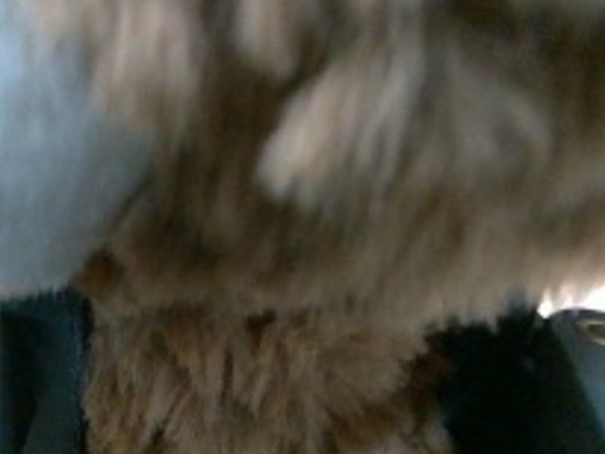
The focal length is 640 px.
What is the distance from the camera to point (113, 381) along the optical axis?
7.8 cm

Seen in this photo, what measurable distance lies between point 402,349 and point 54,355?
0.144 ft

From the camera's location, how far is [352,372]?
83 millimetres

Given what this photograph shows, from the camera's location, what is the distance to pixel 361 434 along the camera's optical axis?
0.084 m

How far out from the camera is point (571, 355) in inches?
3.04

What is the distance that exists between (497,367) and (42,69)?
6.7cm

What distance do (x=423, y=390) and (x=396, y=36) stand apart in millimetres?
49

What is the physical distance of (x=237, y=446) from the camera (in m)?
0.080

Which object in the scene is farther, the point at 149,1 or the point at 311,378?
the point at 311,378

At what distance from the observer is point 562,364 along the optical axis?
7.8 centimetres

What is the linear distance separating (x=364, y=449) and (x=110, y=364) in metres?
0.035

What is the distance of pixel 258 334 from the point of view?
78 millimetres

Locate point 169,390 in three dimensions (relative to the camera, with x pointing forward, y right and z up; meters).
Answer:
(0.078, -0.017, -0.020)

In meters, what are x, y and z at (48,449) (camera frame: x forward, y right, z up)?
(0.077, -0.033, -0.029)

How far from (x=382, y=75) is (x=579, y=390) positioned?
1.63 inches

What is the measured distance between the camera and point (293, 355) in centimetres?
7.9

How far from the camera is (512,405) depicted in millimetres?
87

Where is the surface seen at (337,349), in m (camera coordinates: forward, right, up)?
(0.081, 0.004, -0.015)
